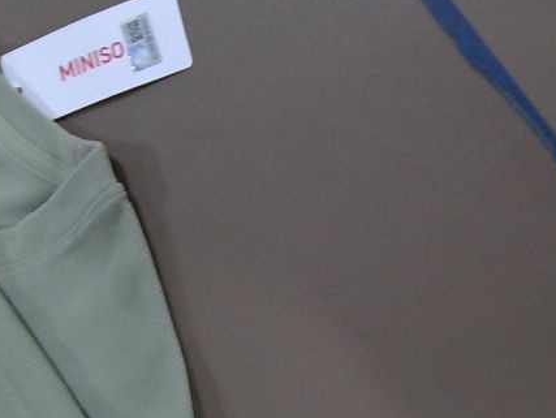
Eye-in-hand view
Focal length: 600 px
> Say the depth of the point at (392,106). Answer in cm. Leave out the unit.
25.1
> Say the depth of the point at (172,139). Answer in cm. Leave out the unit.
28.5
> Say the depth of the point at (383,275). Answer in cm. Leave out the unit.
24.8
> Say the depth of the point at (188,166). Answer in cm. Leave out the unit.
28.1
> Say the depth of the point at (357,298). Answer in cm. Leave out the unit.
25.1
> Say the depth of the point at (539,169). Answer in cm. Leave out the unit.
22.8
> Find the distance between the point at (439,214) and the camera. Answer in cm. Leave out the unit.
24.1
